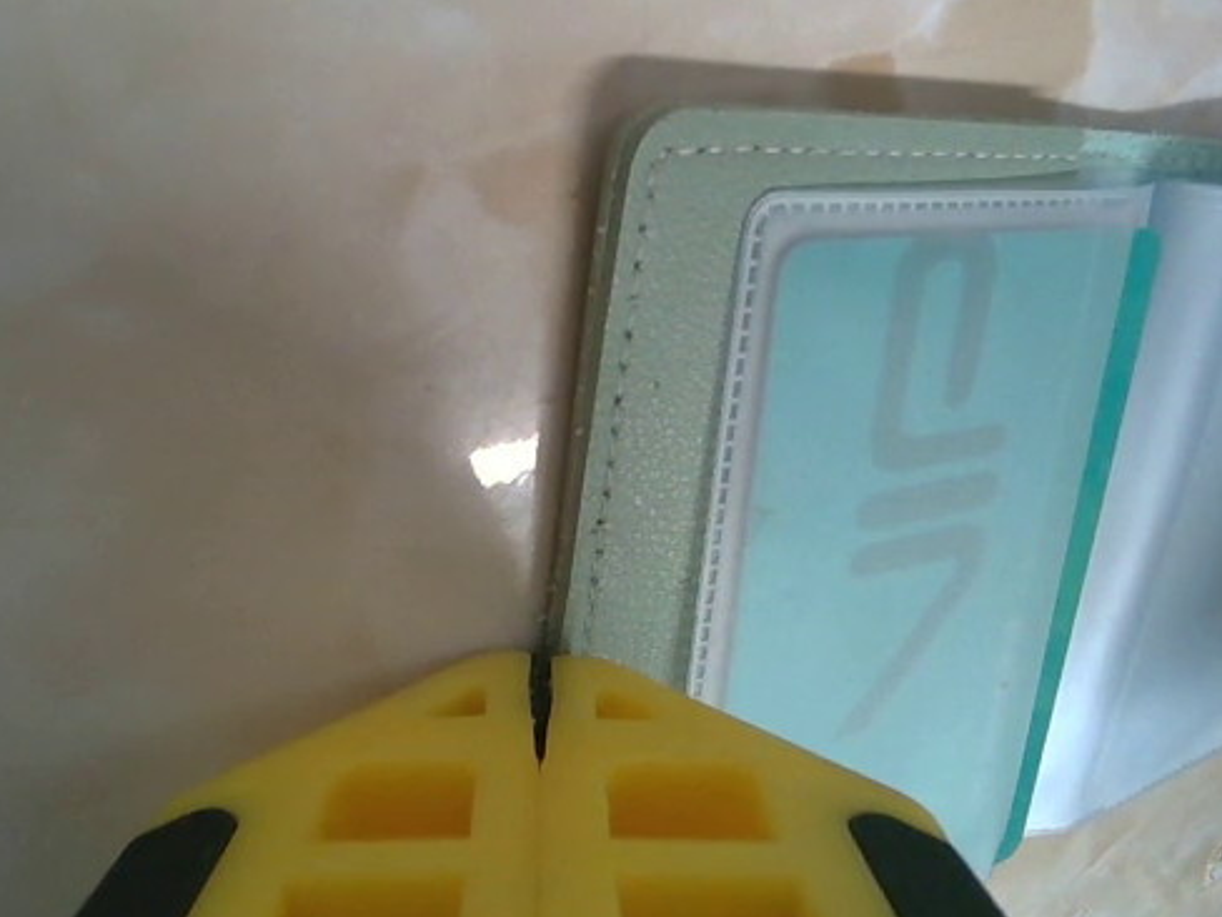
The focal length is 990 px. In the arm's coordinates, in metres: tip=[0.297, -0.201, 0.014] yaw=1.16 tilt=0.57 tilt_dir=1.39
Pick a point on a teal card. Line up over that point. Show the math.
Teal card: pixel (915, 492)
Going straight down, the gripper lands at: (532, 695)
Offset right in the picture ≈ 0.043 m
Offset up in the picture ≈ 0.014 m
Picture right, in the arm's axes = (cos(yaw), sin(yaw)) = (cos(1.16), sin(1.16)) = (0.399, 0.917)
Picture up, in the arm's axes = (-sin(yaw), cos(yaw)) = (-0.917, 0.399)
Move = offset right × picture right + offset up × picture up = 0.043 × (0.399, 0.917) + 0.014 × (-0.917, 0.399) = (0.004, 0.045) m
Goal = tip + move = (0.297, -0.201) + (0.004, 0.045) = (0.301, -0.156) m
Length of the move = √(0.004² + 0.045²) = 0.045 m
Lined up before the move (within 0.02 m)? 0.045 ≥ 0.02, so no
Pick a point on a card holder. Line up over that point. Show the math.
Card holder: pixel (664, 389)
Going straight down, the gripper lands at: (532, 695)
Offset right in the picture ≈ 0.010 m
Offset up in the picture ≈ 0.032 m
Picture right, in the arm's axes = (cos(yaw), sin(yaw)) = (cos(1.16), sin(1.16)) = (0.399, 0.917)
Picture up, in the arm's axes = (-sin(yaw), cos(yaw)) = (-0.917, 0.399)
Move = offset right × picture right + offset up × picture up = 0.010 × (0.399, 0.917) + 0.032 × (-0.917, 0.399) = (-0.025, 0.022) m
Goal = tip + move = (0.297, -0.201) + (-0.025, 0.022) = (0.272, -0.179) m
Length of the move = √((-0.025)² + 0.022²) = 0.033 m
Lined up before the move (within 0.02 m)? 0.033 ≥ 0.02, so no
